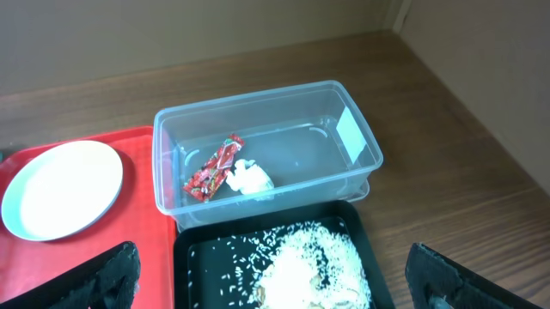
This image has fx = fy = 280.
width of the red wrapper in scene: 4.2 centimeters
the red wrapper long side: 12.7 centimeters
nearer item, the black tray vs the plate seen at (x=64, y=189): the black tray
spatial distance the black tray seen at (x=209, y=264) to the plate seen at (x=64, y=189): 29.0 centimeters
